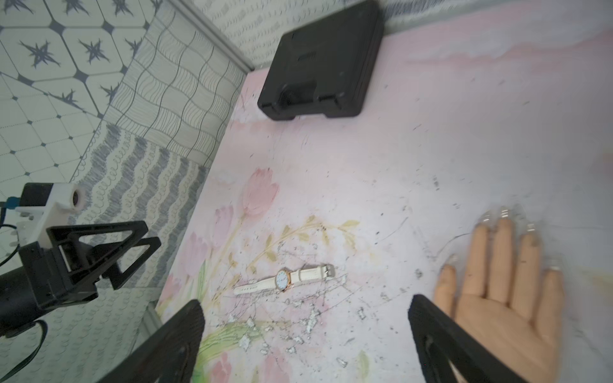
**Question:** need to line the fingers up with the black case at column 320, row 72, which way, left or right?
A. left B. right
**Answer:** B

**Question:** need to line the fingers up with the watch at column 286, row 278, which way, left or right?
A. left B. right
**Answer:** A

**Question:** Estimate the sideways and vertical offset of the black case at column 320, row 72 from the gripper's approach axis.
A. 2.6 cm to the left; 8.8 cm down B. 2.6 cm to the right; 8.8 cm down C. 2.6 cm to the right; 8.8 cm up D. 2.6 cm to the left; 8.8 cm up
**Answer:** C

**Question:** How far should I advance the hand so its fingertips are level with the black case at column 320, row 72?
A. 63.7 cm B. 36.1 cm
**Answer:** B

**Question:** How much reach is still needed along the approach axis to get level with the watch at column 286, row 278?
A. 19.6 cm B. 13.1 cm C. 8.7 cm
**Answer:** A

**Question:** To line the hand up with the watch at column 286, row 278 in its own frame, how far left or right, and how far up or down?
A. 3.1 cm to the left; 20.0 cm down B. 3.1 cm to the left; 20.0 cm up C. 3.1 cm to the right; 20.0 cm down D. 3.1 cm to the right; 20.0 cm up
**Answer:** A

